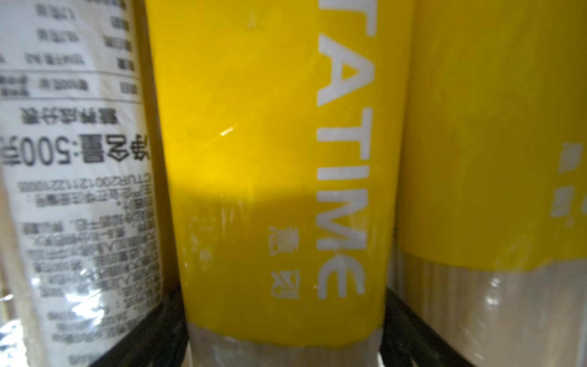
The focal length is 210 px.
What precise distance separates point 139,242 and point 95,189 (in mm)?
21

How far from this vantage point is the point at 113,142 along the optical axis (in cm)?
6.4

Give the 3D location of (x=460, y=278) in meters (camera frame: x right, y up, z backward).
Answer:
(0.065, -0.034, -0.075)

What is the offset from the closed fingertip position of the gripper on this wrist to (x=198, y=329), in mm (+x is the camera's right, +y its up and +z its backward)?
(-28, 1, 22)

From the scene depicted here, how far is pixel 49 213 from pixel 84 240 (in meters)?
0.01

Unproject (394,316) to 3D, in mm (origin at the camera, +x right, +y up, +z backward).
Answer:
(42, -49, -78)

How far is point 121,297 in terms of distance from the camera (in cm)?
7.1

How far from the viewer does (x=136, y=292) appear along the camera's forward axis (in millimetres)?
73

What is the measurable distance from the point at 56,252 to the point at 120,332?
0.108ft

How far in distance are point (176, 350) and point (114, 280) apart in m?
0.03

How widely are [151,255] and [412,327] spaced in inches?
3.70

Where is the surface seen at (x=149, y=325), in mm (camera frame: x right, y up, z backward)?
(-45, -47, -70)

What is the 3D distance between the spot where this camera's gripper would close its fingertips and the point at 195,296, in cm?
4.0

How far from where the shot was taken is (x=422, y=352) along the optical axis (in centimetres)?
6.5

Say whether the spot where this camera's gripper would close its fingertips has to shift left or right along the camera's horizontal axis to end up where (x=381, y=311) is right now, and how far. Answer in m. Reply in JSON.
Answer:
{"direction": "right", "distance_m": 0.036}

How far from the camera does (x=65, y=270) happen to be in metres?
0.07

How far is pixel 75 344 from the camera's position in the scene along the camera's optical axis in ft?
0.23

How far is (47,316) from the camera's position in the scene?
0.219 ft

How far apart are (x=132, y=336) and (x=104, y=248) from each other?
2.7 centimetres

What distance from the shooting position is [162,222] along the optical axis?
77mm

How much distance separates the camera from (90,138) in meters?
0.06
